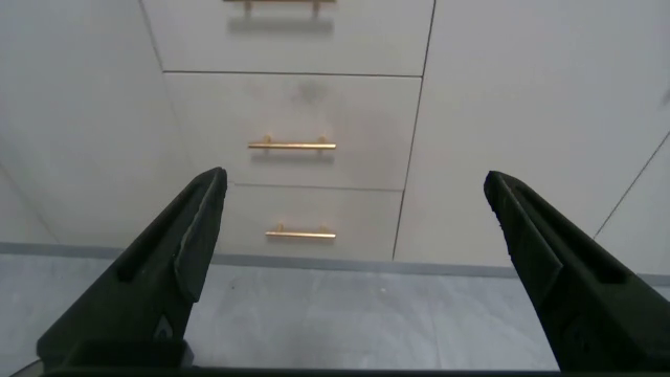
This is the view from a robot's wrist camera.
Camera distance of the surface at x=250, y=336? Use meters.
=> 0.713 m, roughly.
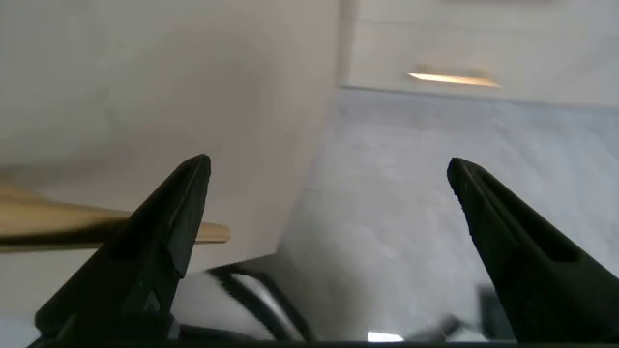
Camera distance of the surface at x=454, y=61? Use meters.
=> 0.579 m, roughly.
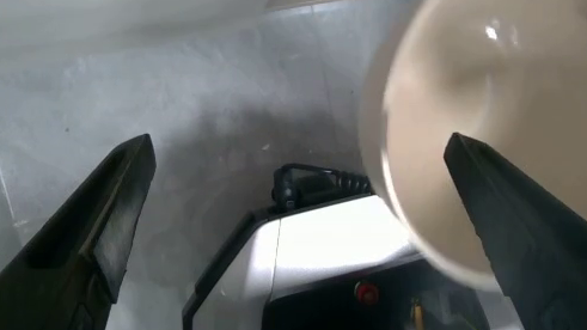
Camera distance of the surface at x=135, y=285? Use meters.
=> 0.653 m, roughly.
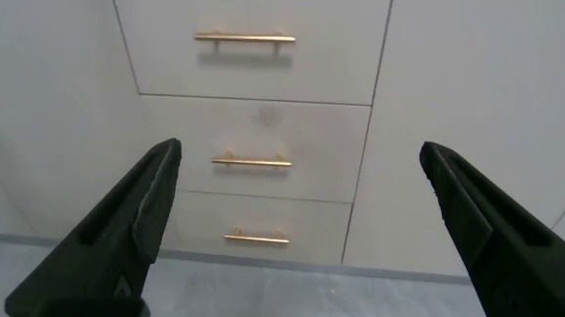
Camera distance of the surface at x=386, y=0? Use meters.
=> 0.434 m, roughly.
